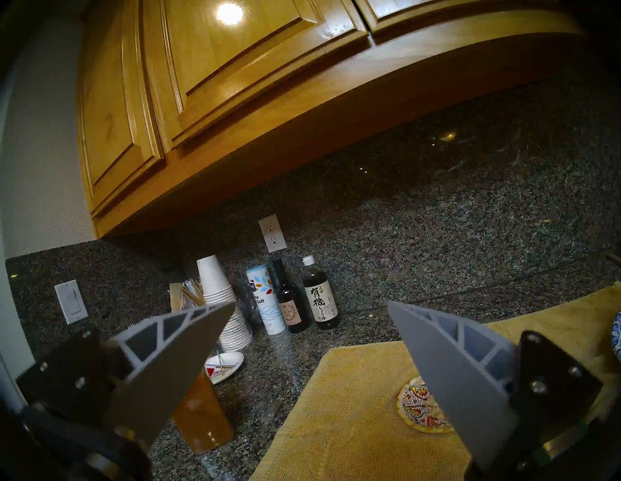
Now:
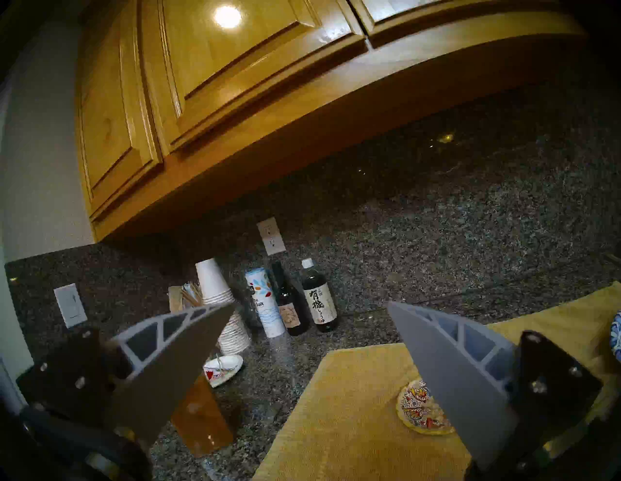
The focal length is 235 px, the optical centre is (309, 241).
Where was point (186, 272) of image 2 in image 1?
[187, 269]
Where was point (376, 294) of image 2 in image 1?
[377, 292]
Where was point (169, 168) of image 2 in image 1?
[171, 164]
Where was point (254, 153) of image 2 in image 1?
[255, 149]
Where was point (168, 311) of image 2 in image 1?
[169, 309]
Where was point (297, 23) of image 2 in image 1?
[299, 19]
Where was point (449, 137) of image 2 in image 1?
[452, 135]
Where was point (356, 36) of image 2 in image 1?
[359, 32]
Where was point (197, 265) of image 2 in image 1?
[198, 262]
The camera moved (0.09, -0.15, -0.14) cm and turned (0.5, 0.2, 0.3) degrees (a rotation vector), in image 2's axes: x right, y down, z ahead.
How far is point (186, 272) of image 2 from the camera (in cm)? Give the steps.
In image 1: (187, 269)
Lens distortion: small
With the camera's turn undone = (187, 269) rotated by (-0.5, -0.2, -0.3) degrees = (186, 272)
Parallax in x = 186 - 186 = 0 px, too small to triangulate
Depth ≈ 90.2 cm
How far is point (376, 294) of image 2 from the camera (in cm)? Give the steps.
In image 1: (377, 292)
Lens distortion: small
With the camera's turn undone = (377, 292) rotated by (-0.5, -0.2, -0.3) degrees = (377, 294)
Parallax in x = 377 - 376 = 1 px, too small to triangulate
Depth ≈ 65.4 cm
